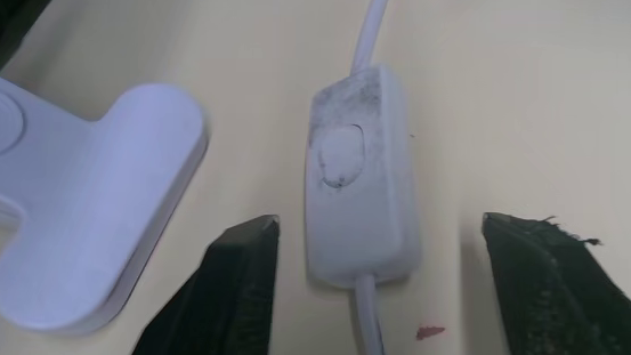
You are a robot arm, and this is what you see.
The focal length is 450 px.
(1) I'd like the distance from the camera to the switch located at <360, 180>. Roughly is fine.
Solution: I'd estimate 4 in.
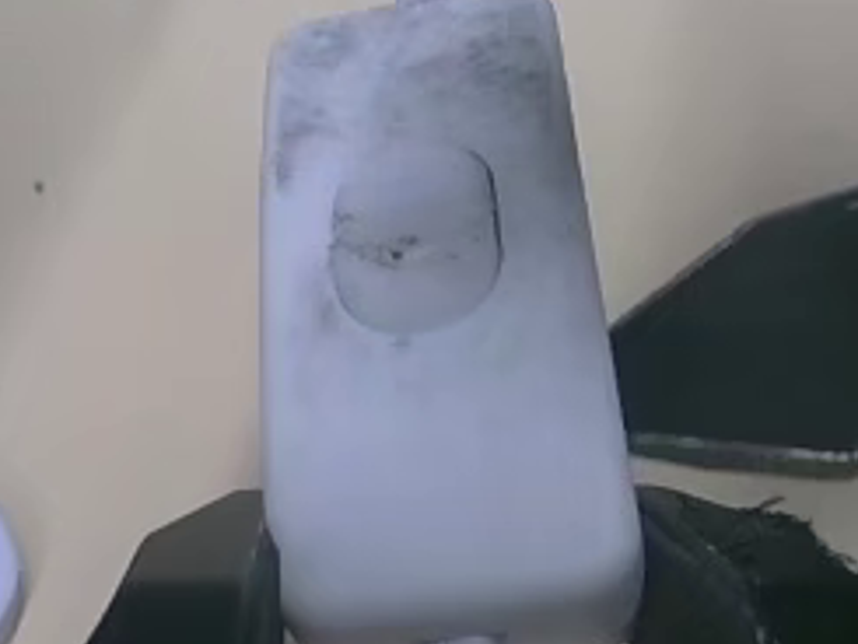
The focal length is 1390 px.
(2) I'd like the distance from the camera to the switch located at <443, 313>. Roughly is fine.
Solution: I'd estimate 4 in.
